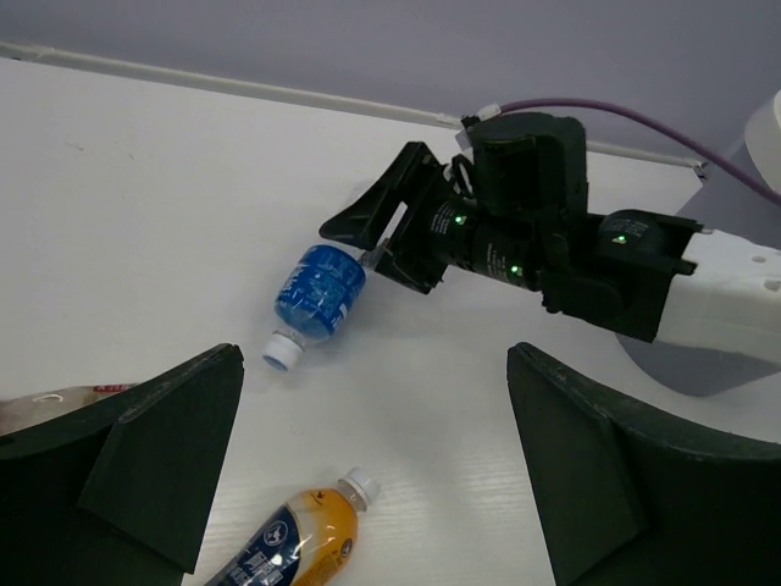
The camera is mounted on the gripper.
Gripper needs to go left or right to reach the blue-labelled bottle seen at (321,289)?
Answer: left
